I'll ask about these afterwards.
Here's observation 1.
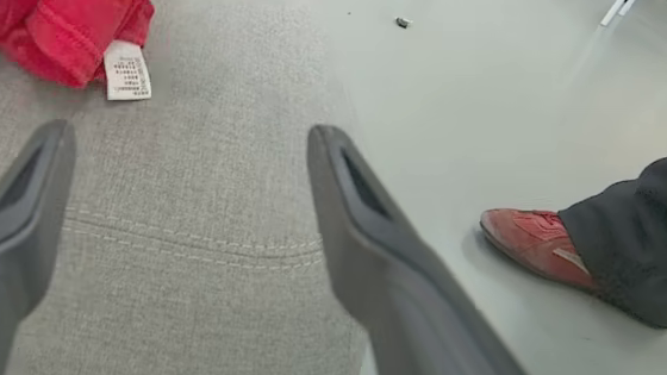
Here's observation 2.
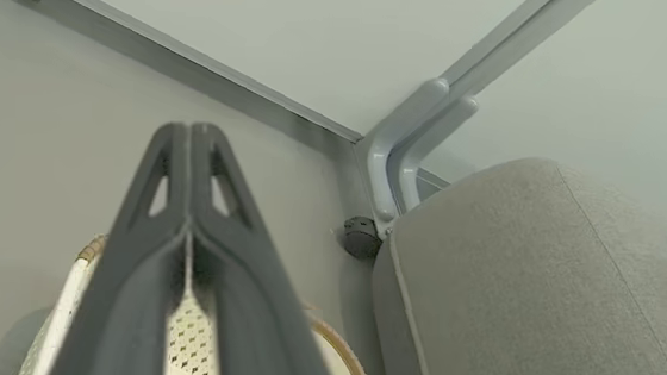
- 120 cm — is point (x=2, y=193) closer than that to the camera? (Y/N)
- Y.
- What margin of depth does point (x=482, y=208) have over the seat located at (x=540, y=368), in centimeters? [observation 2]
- 12.6 cm.
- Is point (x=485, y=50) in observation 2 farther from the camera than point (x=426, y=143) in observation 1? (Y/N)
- N.
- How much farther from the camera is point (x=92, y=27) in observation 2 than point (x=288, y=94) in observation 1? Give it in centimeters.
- 48.2 cm.
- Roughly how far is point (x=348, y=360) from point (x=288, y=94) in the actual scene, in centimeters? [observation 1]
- 13.7 cm.
